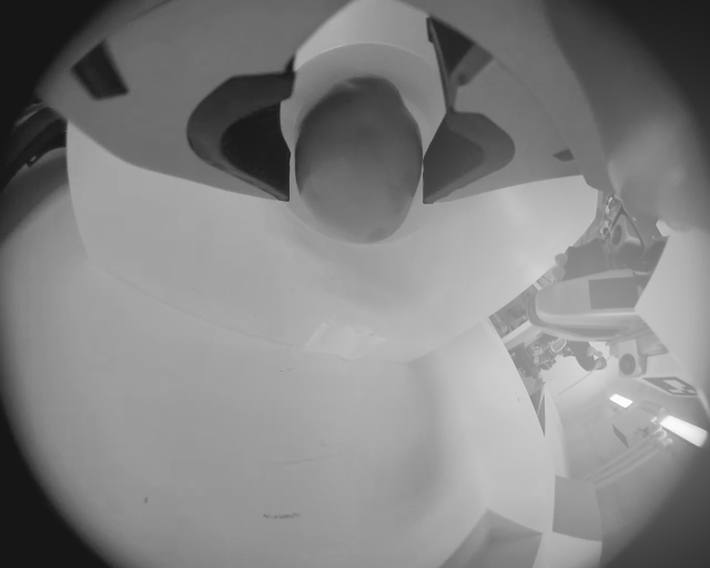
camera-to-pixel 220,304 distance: 20 centimeters.
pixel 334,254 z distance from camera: 18 centimeters.
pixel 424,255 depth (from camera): 20 centimeters.
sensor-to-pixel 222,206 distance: 12 centimeters.
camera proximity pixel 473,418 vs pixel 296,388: Pixel 296,388.
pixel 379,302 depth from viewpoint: 24 centimeters.
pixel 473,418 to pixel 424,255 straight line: 60 centimeters.
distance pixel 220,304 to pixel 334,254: 18 centimeters.
